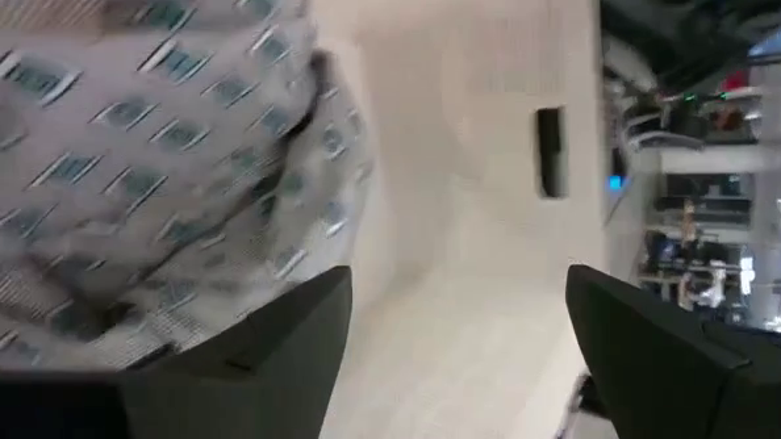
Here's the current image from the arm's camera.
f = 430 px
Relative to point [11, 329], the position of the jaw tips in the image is higher.
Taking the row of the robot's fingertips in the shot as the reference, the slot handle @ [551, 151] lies above it.
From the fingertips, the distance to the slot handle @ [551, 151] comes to 282 millimetres.
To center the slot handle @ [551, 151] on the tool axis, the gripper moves 98 millimetres right and 25 millimetres down.
